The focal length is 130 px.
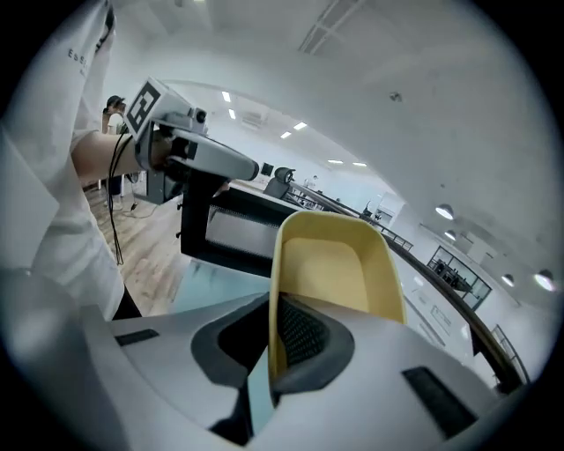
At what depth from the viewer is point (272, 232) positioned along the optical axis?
363 mm

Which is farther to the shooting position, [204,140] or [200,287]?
[200,287]

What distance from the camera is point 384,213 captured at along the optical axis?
14.449ft

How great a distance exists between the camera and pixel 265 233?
364mm

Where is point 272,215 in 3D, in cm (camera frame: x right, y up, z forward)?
(-2.0, 2.7, 32.7)

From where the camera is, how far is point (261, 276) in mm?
395

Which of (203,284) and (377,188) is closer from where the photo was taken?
(203,284)

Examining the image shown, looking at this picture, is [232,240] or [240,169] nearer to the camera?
[240,169]

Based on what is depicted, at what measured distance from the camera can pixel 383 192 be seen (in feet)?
14.16

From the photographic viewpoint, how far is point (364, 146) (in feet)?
7.96

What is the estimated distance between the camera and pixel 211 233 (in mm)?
348

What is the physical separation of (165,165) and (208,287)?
293 mm

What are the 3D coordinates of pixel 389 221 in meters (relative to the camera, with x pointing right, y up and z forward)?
(4.197, 0.188, 4.322)

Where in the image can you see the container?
(330, 273)

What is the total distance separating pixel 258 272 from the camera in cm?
39.3

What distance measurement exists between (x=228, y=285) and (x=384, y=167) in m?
4.21

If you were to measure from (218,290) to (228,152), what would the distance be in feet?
1.06

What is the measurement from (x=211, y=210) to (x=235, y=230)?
3.21 inches
